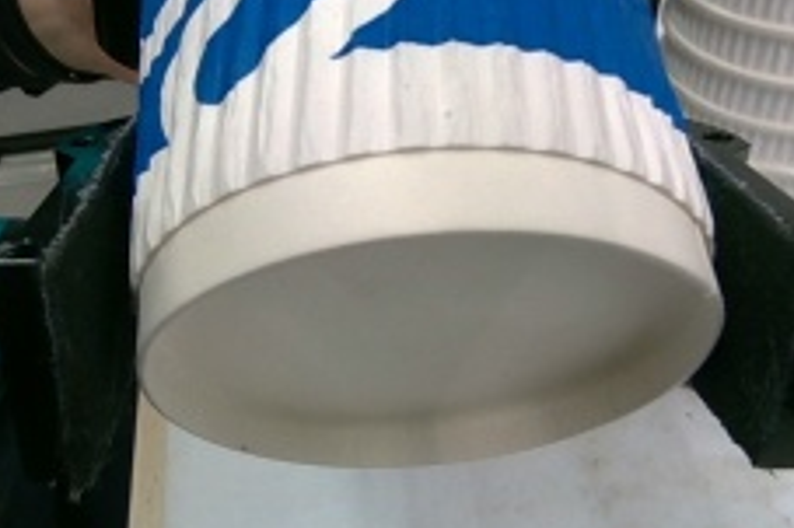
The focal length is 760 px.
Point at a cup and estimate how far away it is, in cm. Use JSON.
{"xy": [428, 288], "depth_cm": 7.2}
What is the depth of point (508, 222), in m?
0.065
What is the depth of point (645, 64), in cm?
8.0
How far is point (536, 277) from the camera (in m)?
0.072
